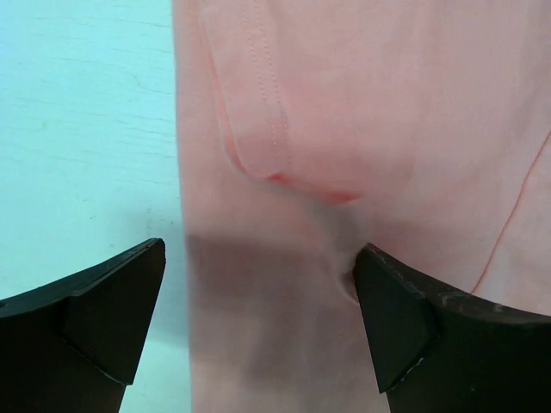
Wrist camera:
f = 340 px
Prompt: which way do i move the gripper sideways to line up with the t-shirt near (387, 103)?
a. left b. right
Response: b. right

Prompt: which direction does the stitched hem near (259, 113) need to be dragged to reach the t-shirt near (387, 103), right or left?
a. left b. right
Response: b. right

